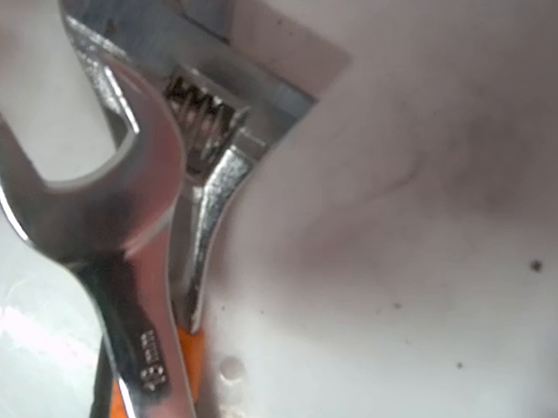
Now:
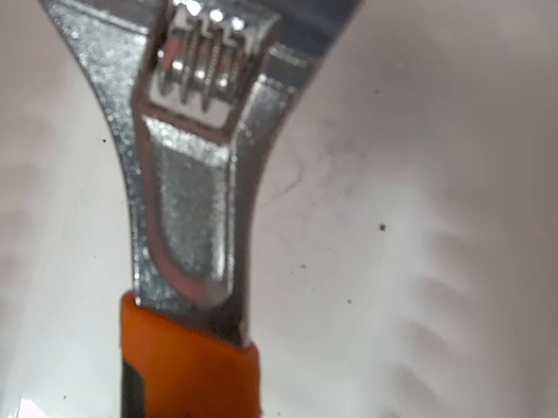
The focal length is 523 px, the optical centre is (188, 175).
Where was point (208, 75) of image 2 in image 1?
moved
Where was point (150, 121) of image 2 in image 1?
moved
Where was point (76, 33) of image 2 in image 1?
moved
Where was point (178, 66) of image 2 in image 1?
moved
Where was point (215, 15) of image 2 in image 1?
moved
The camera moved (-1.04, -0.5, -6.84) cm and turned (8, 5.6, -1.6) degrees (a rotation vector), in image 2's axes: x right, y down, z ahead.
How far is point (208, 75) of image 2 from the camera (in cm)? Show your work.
Match in image 1: it moved, so can't triangulate
Estimated depth ≈ 8.3 cm
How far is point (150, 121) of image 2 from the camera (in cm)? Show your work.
Match in image 1: it moved, so can't triangulate
Estimated depth ≈ 8.4 cm
